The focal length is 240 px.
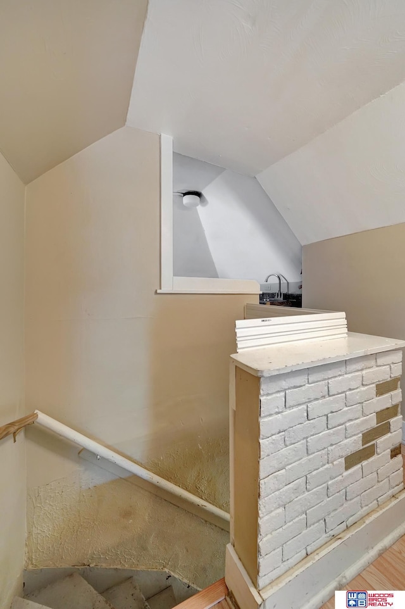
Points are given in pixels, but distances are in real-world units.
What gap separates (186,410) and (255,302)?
3.12ft

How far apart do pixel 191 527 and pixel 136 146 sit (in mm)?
2531

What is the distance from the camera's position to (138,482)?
1.55 metres

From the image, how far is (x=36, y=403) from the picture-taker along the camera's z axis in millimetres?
1345

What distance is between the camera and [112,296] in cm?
146

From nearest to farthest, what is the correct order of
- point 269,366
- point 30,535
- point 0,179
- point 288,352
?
1. point 269,366
2. point 288,352
3. point 0,179
4. point 30,535

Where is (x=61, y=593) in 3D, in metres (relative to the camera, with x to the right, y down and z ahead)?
(-0.78, 1.59, 1.34)

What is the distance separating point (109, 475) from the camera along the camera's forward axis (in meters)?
1.49

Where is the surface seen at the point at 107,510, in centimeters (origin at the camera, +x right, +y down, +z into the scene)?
(-58, 125, 148)

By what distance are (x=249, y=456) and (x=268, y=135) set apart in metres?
1.74

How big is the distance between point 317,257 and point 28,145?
1.99 meters

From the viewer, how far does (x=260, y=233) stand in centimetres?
258

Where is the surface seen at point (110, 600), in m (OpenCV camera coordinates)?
(-0.54, 1.73, 1.43)

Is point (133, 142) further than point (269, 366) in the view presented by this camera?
Yes

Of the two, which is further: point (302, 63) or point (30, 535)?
point (30, 535)

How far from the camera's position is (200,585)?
5.37ft

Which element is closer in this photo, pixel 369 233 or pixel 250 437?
pixel 250 437

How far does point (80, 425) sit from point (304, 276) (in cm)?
202

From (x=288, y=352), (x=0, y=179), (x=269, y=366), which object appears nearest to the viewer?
(x=269, y=366)

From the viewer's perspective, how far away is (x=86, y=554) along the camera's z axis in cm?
145

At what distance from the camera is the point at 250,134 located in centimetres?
155

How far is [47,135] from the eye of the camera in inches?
44.2

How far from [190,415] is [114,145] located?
1.80 m
